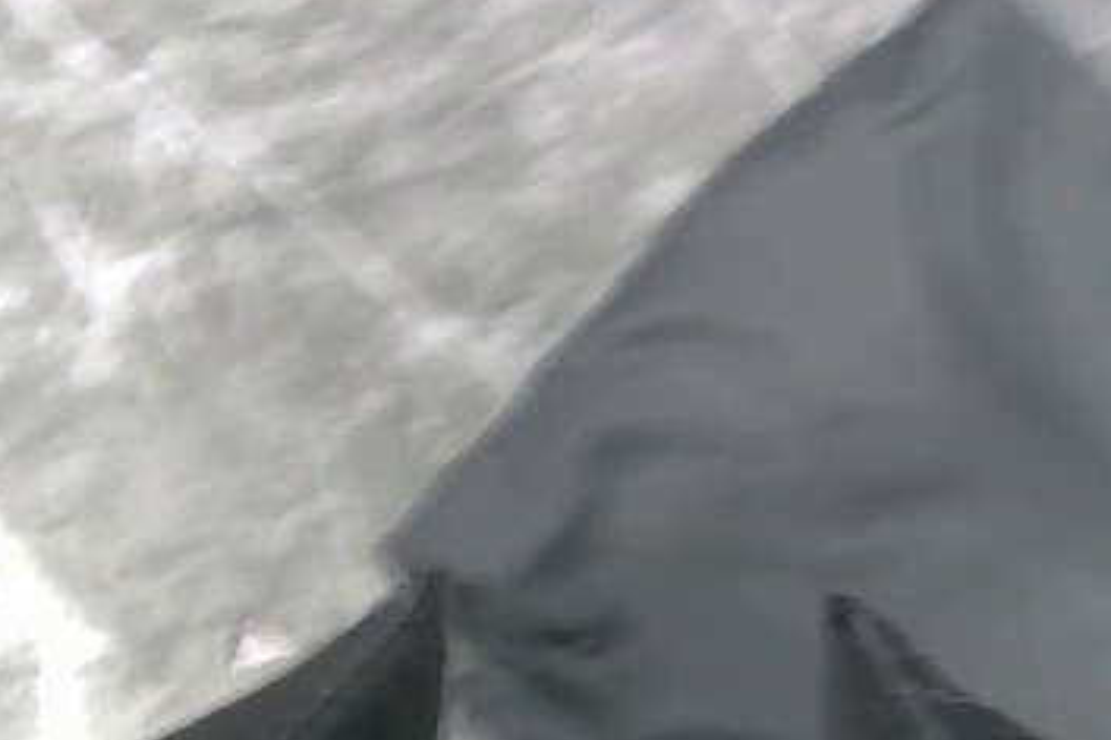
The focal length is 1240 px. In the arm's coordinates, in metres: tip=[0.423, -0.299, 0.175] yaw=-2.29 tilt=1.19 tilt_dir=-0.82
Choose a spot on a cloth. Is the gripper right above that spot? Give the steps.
Cloth: pixel (964, 366)
Spot straight below the gripper: (500, 721)
Offset right in the image ~ 0.118 m
Offset up in the image ~ 0.098 m
Image right, in the arm's axes = (cos(yaw), sin(yaw)) = (cos(-2.29), sin(-2.29)) = (-0.659, -0.752)
Image up, in the arm's axes = (-sin(yaw), cos(yaw)) = (0.752, -0.659)
Move = offset right * image right + offset up * image up = 0.118 * (-0.659, -0.752) + 0.098 * (0.752, -0.659) = (-0.004, -0.153) m
New position = tip + move = (0.423, -0.299) + (-0.004, -0.153) = (0.419, -0.452) m
Distance to move = sqrt((-0.004)**2 + (-0.153)**2) = 0.153 m
Lined up (within 0.02 m)? 0.153 >= 0.02, so no
